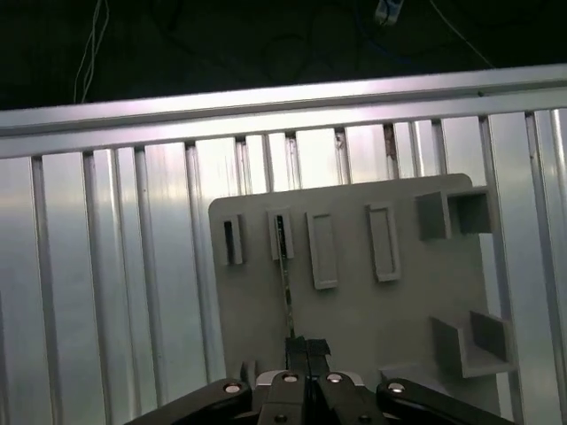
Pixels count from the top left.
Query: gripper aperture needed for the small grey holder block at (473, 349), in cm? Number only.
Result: 5.1
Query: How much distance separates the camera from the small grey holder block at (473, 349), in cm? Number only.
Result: 25.9
